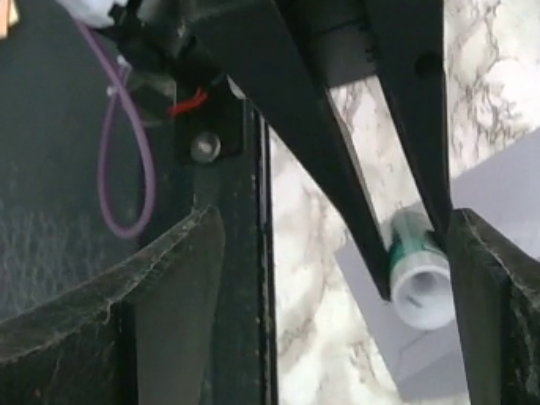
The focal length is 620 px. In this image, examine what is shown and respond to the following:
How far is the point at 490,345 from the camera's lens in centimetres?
9.7

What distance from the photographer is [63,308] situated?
0.310 feet

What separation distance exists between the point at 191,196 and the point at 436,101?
437 millimetres

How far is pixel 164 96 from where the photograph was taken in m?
0.628

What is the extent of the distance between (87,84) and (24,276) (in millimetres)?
206

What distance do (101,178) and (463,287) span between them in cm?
55.7

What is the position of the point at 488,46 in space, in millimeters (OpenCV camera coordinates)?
(182, -130, 487)

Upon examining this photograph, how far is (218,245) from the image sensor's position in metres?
0.146

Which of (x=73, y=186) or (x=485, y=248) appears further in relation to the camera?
(x=73, y=186)

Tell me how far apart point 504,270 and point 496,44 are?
437 mm

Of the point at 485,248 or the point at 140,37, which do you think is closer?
the point at 485,248

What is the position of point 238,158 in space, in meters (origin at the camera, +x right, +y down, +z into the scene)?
(-0.027, -0.041, 0.572)

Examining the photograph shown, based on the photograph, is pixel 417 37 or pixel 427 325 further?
pixel 427 325

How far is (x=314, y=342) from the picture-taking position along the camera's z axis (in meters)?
0.501

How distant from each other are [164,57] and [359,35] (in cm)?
36.7

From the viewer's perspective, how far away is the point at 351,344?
486 mm

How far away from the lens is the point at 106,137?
65.0 centimetres

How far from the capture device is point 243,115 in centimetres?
57.7

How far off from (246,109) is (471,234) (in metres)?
0.473

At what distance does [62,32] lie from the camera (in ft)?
2.382

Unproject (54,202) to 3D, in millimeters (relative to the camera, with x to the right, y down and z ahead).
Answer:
(-217, -2, 665)

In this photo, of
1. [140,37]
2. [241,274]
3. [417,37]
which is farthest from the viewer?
[241,274]

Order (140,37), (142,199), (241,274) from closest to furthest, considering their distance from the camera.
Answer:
(140,37), (241,274), (142,199)
